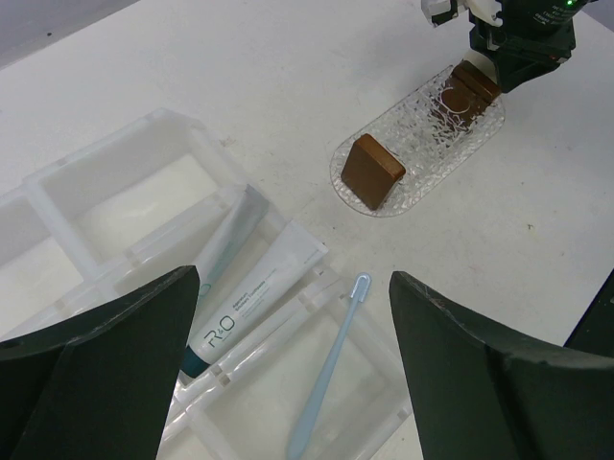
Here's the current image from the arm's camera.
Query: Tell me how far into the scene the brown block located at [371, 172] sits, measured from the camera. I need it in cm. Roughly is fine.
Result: roughly 39 cm
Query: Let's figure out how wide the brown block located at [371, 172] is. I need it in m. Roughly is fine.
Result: roughly 0.06 m
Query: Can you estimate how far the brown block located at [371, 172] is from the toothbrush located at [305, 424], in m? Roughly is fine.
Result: roughly 0.25 m
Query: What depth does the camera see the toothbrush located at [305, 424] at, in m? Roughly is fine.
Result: roughly 0.34 m
